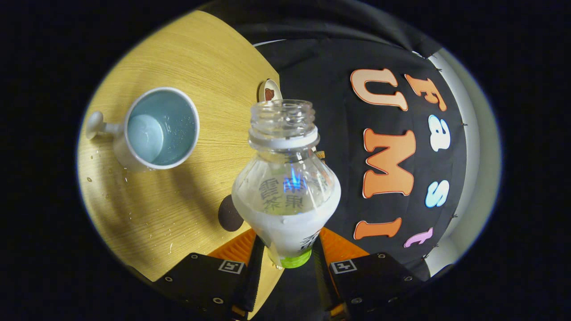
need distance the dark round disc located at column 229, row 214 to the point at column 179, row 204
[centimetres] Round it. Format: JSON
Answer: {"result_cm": 14}
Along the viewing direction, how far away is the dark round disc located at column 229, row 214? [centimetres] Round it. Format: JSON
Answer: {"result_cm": 28}
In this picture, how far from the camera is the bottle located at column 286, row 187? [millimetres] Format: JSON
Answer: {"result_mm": 70}
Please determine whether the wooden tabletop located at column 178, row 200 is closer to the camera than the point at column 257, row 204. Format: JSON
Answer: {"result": false}
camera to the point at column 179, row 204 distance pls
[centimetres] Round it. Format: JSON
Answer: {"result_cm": 16}
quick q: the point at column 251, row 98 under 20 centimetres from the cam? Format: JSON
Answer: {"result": false}
